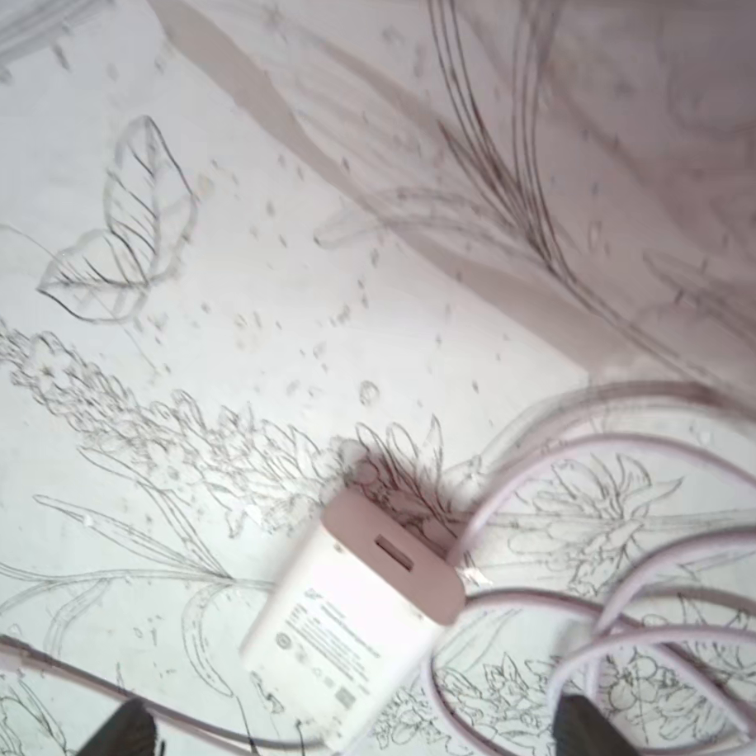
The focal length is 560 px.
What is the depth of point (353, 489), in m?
0.17
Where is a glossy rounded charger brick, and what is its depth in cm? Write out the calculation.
Location: (344, 616)
Edge pixels: (279, 701), (412, 534)
Apparent span = sqrt((412 - 279)^2 + (701 - 534)^2) = 213 px
True span: about 6.2 cm
Distance = focal length * true span / apparent span = 560 * 6.2 / 213 = 16.3 cm
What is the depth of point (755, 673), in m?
0.16
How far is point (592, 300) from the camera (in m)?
0.14
